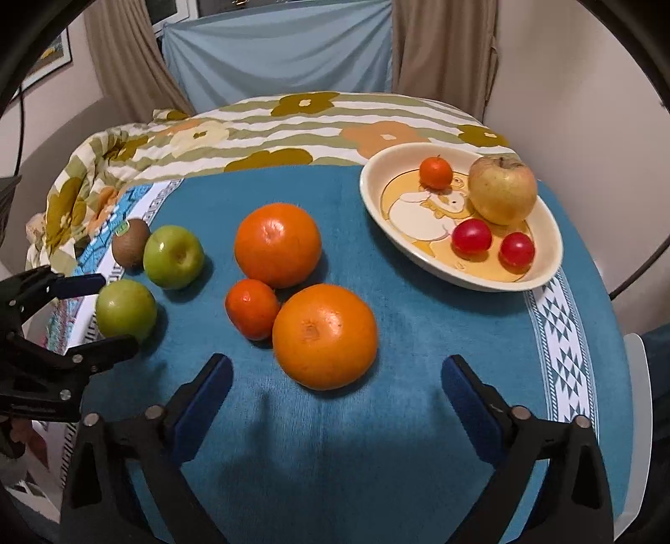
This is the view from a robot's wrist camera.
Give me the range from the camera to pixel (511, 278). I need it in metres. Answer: The camera is 0.18 m from pixel (511, 278).
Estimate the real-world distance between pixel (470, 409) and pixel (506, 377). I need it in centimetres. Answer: roughly 10 cm
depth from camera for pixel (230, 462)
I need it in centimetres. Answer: Depth: 12 cm.
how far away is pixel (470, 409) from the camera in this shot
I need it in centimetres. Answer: That's 8 cm.
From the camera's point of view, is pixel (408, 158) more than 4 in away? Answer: Yes
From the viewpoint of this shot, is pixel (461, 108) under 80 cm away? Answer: No
